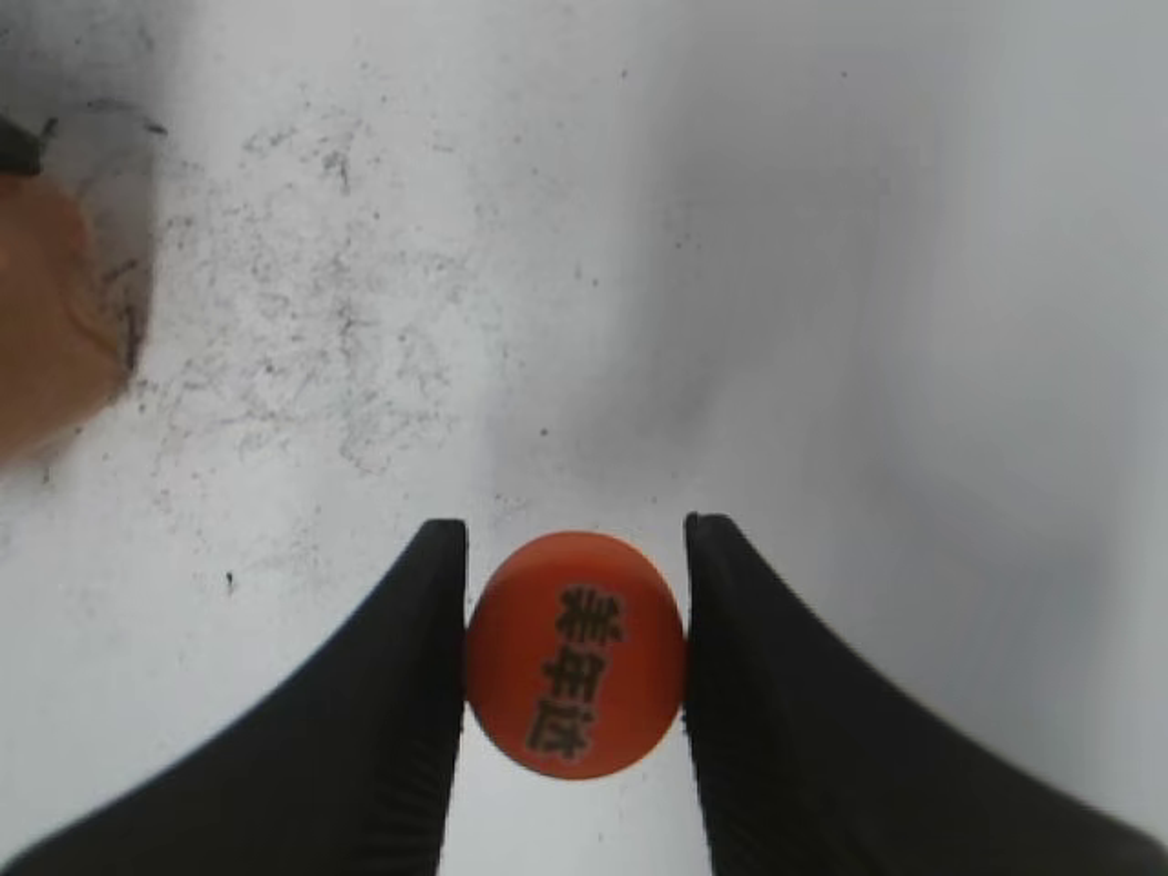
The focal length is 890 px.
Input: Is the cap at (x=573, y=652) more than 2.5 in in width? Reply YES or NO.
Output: NO
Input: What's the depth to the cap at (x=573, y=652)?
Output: 10.4 cm
